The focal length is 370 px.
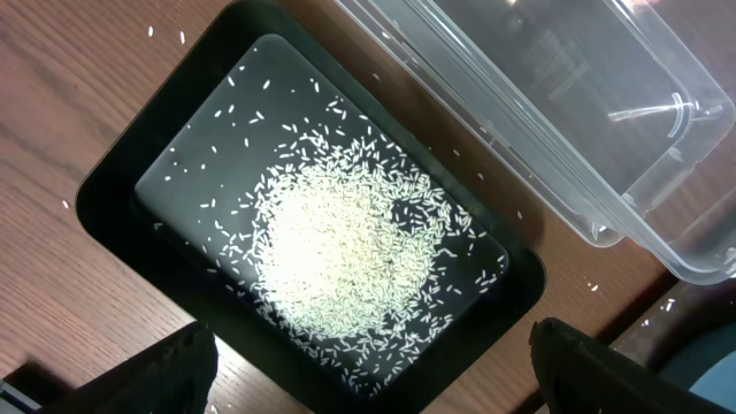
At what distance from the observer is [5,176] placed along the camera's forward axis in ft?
0.88

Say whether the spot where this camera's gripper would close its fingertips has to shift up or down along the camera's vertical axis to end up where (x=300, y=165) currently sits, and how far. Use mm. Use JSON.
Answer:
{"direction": "up", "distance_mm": 64}

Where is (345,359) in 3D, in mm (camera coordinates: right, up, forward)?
(-20, -120, 295)

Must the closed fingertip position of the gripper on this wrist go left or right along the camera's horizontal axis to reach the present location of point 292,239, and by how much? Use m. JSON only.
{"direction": "left", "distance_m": 0.057}

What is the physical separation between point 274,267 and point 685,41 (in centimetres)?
33.5

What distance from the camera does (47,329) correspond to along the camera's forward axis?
29.0cm

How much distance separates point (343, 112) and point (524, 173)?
0.14m

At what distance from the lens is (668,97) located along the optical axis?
263mm

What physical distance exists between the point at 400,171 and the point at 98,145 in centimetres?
21.8

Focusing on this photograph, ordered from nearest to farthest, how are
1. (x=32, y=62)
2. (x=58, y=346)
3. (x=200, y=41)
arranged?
(x=200, y=41) < (x=32, y=62) < (x=58, y=346)

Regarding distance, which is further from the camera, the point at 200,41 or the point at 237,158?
the point at 237,158

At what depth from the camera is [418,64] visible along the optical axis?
0.840 ft

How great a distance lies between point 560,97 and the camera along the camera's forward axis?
0.860 ft

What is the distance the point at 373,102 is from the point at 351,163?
45mm

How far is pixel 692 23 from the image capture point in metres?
0.26

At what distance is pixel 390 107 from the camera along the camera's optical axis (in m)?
0.26

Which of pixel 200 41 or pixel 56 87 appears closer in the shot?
pixel 200 41

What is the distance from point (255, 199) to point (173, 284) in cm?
8.2

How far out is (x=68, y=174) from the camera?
26.8cm

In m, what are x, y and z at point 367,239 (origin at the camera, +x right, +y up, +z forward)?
(-0.003, -0.023, 0.278)

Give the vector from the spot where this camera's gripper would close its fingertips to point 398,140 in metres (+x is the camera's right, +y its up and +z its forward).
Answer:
(0.020, 0.081, 0.170)

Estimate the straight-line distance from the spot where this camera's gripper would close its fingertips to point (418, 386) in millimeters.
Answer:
223

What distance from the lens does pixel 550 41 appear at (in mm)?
255

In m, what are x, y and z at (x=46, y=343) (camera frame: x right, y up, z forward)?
(-0.256, -0.107, 0.292)

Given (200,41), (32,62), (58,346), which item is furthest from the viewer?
(58,346)

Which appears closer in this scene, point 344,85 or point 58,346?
point 344,85

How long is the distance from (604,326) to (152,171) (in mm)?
367
